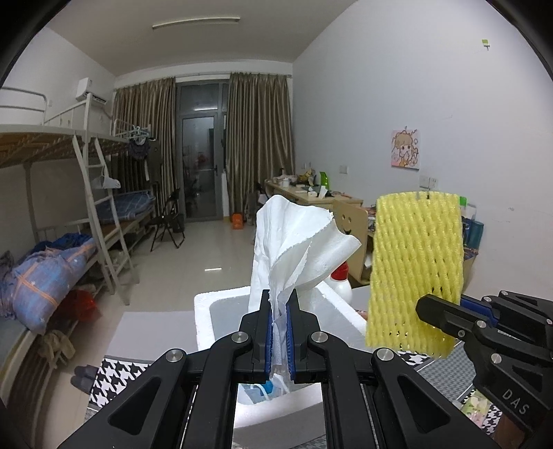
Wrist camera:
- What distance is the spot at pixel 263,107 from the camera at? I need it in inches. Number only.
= 126.7
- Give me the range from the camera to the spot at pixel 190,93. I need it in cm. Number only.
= 292.8
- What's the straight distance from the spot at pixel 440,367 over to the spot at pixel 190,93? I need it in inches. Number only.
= 171.9
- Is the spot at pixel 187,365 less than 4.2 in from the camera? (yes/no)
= yes
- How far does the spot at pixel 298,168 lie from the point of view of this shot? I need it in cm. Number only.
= 353.3
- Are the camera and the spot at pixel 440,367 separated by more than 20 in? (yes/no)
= no
